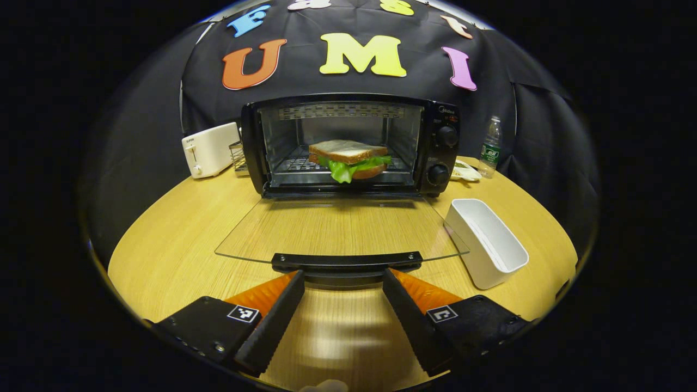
Estimate the camera's range to the point at (x=219, y=227).
Answer:
Approximately 230 mm
Distance of the point at (x=310, y=192) from the lens?
Answer:
Approximately 274 mm
How far from the camera would you say the point at (x=405, y=158) is?
Answer:
Approximately 291 mm
distance camera the point at (x=220, y=197)
Answer:
Approximately 308 mm
How far is the point at (x=240, y=150) from where the picture was taken?
Answer:
Approximately 396 mm
nearer the camera? the point at (x=321, y=263) or the point at (x=297, y=91)
Answer:
The point at (x=321, y=263)
